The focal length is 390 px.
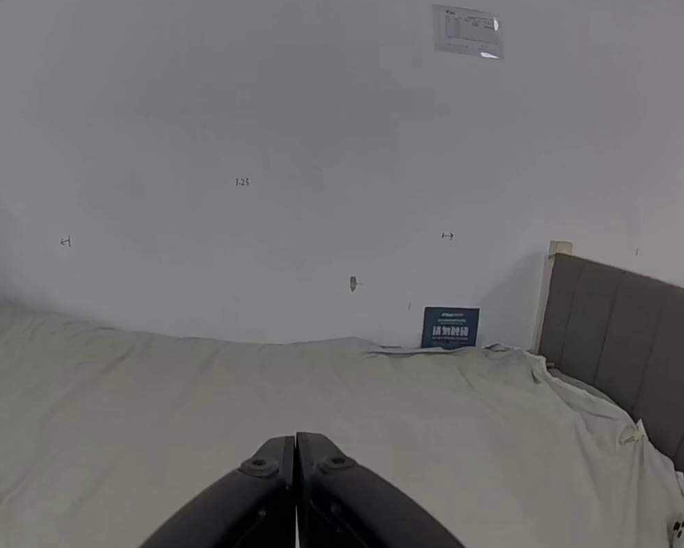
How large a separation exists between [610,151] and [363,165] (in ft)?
2.79

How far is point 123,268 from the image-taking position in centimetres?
113.2

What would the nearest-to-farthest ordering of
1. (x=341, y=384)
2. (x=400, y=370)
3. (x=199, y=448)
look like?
(x=199, y=448)
(x=341, y=384)
(x=400, y=370)

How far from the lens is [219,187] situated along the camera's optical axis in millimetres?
1098

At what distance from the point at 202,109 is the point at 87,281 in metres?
0.69

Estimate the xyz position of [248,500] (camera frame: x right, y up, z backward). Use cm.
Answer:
(-1.8, -4.7, -7.1)

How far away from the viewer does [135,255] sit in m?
1.12

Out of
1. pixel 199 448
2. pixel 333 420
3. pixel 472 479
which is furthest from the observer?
pixel 333 420

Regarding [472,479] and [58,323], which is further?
[58,323]

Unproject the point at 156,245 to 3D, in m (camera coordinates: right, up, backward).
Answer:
(-0.574, 0.089, -1.122)

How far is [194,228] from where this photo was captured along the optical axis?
1.12m

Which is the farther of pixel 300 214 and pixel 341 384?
pixel 300 214

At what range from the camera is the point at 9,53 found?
38.46 inches

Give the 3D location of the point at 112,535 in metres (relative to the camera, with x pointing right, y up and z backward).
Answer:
(-0.272, -0.326, -0.356)

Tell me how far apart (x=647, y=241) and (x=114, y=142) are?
184.8 centimetres

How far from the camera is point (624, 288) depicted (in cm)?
71.2

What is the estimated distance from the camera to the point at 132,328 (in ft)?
3.81

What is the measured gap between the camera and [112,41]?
1.00m

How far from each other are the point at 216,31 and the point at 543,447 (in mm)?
1342

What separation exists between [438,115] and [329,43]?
38.3cm

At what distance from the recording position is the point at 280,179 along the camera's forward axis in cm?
109.8

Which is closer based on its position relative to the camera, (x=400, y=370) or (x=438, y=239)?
(x=400, y=370)

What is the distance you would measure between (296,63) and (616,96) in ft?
3.53
